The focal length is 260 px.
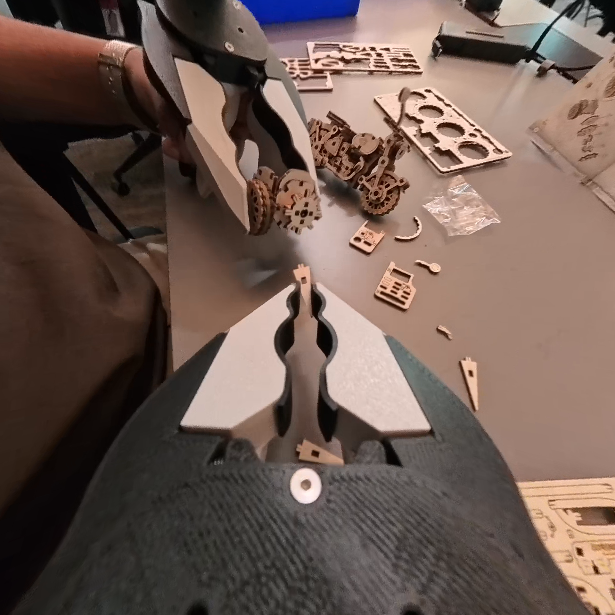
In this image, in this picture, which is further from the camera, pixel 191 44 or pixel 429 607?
pixel 191 44

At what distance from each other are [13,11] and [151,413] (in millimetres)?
1350

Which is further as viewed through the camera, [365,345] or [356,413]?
[365,345]

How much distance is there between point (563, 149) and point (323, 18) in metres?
0.47

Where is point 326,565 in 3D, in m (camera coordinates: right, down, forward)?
(0.003, 0.041, 0.041)

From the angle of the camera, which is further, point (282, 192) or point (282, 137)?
point (282, 137)

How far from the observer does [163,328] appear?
0.21 metres

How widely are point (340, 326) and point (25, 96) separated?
0.35 m

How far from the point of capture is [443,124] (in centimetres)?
31.8

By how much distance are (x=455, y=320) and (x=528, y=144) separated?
0.906ft

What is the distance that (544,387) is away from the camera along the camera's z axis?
0.18m

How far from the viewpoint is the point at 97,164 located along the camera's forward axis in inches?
52.62

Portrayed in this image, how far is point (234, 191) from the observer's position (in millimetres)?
153

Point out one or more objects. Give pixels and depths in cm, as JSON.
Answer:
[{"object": "sub-assembly", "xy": [286, 206], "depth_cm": 16.0}, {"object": "built wooden motorcycle", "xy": [359, 166], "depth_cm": 23.1}, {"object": "plastic bag", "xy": [460, 209], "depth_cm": 24.7}]

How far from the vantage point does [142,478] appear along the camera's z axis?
54 millimetres

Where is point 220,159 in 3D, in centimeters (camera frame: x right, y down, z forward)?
(-5.0, -8.5, 14.9)

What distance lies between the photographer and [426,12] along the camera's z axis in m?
0.50

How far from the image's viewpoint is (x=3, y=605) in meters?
0.14
